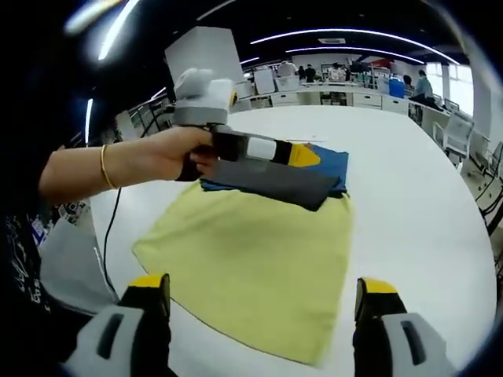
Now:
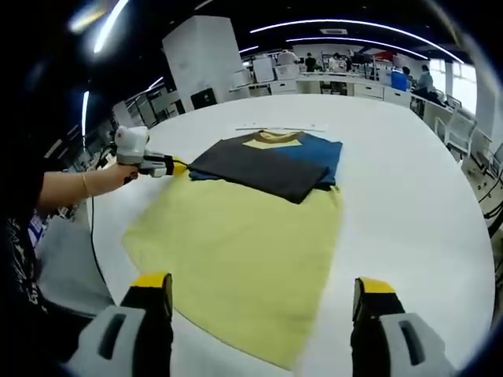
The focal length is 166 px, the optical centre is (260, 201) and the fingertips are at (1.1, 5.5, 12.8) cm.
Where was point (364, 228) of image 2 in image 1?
[374, 232]
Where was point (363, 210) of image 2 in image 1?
[372, 215]
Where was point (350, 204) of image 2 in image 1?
[359, 210]
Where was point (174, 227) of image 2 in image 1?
[188, 235]
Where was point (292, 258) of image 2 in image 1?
[310, 261]
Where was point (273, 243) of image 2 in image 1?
[290, 248]
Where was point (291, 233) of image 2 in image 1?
[308, 238]
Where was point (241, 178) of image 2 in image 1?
[256, 188]
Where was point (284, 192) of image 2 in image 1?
[300, 200]
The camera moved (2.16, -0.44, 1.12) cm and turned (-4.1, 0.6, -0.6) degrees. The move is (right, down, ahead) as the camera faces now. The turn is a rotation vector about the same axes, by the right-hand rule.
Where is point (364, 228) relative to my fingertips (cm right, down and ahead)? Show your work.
Match in image 1: (374, 232)
Lens distortion: too large to triangulate
Estimated depth ≈ 17.5 cm
Right of the camera ≈ 12.9 cm
Down from the camera ≈ 3.4 cm
From the fingertips = (right, down, depth) - fingertips = (12.9, 3.4, 17.5) - (1.1, 5.5, 12.8) = (11.8, -2.1, 4.7) cm
Is that point where the fingertips would close? no
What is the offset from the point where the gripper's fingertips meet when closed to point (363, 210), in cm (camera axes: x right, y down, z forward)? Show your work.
Match in image 1: (372, 215)
Lens distortion: too large to triangulate
Estimated depth ≈ 19.4 cm
Right of the camera ≈ 14.0 cm
Down from the camera ≈ 1.2 cm
From the fingertips = (right, down, depth) - fingertips = (14.0, 1.2, 19.4) - (1.1, 5.5, 12.8) = (12.9, -4.3, 6.6) cm
Is that point where the fingertips would close? no
